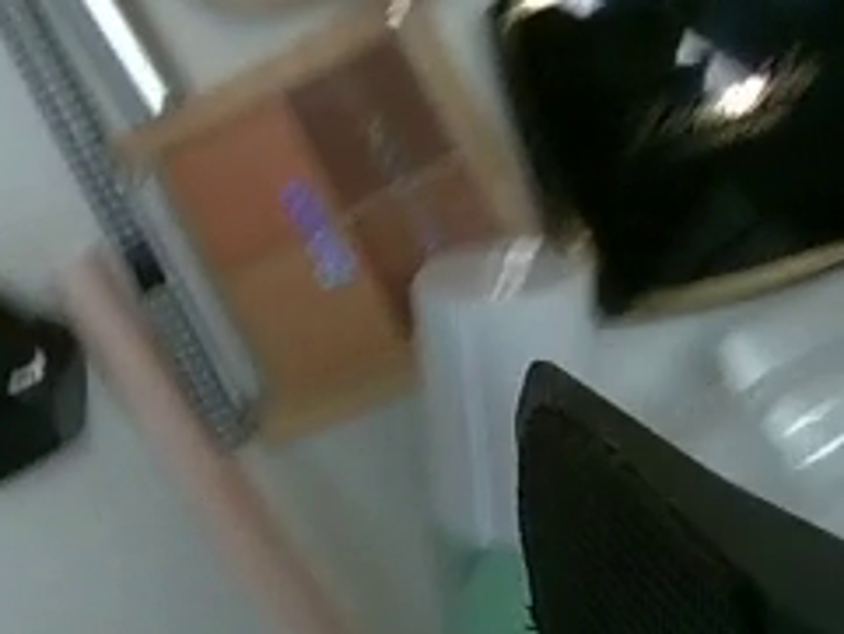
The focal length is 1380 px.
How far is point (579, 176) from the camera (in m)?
0.239
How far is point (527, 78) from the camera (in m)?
0.239
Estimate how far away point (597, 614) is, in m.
0.114
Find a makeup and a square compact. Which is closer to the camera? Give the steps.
Makeup: at (344, 162), depth ≈ 25.8 cm
Square compact: at (709, 68), depth ≈ 23.0 cm
Depths: 23.0 < 25.8
Answer: square compact
